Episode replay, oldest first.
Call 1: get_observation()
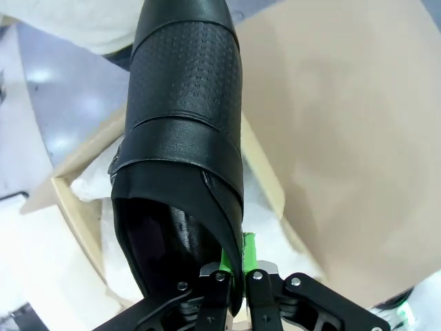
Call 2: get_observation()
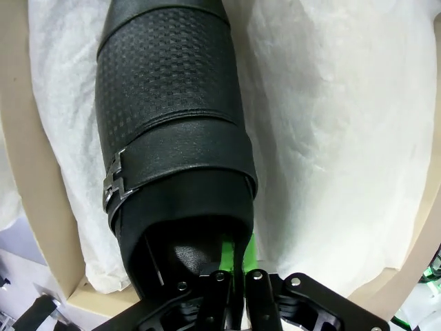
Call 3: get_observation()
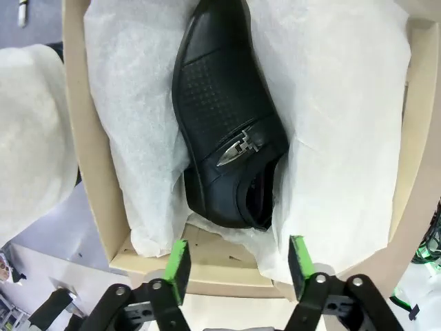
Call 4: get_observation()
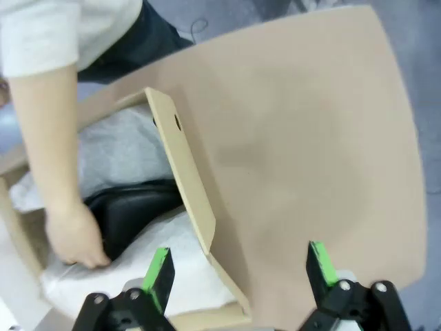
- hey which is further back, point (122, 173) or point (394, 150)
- It would be point (394, 150).
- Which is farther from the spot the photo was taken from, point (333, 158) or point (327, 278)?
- Looks like point (333, 158).
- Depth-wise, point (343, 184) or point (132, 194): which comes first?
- The closer one is point (132, 194).
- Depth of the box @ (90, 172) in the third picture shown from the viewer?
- I'd say 24.5 centimetres.
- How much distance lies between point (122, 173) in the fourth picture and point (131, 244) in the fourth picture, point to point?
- Roughly 10.8 centimetres in a straight line.
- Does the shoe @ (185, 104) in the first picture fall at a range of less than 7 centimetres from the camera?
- No.
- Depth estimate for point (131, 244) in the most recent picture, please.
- About 34.5 centimetres from the camera.
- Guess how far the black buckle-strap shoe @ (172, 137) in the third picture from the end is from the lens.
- It's roughly 10.0 centimetres from the lens.
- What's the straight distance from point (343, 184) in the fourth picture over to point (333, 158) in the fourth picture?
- About 4.8 centimetres, straight-line.
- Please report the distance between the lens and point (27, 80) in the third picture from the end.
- About 14.6 centimetres from the camera.
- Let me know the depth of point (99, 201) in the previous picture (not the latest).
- Close to 26.5 centimetres.
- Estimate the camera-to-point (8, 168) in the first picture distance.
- Estimated at 210.0 centimetres.
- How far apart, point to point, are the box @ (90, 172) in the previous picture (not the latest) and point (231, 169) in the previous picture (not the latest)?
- About 15.1 centimetres.
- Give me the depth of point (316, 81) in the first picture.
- Point (316, 81) in the first picture sits about 34.8 centimetres away.
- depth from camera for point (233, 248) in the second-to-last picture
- The depth is 32.6 centimetres.
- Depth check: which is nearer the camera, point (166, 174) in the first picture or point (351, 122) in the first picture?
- Looks like point (166, 174) in the first picture.
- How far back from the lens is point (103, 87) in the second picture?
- Looks like 11.0 centimetres.
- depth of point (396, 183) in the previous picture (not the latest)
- 30.2 centimetres, roughly.
